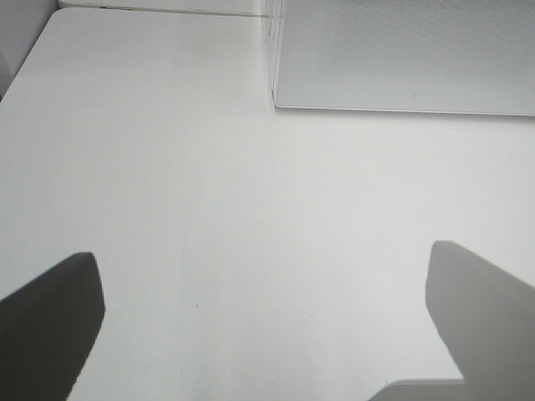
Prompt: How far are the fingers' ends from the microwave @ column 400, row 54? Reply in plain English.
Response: 436 millimetres in a straight line.

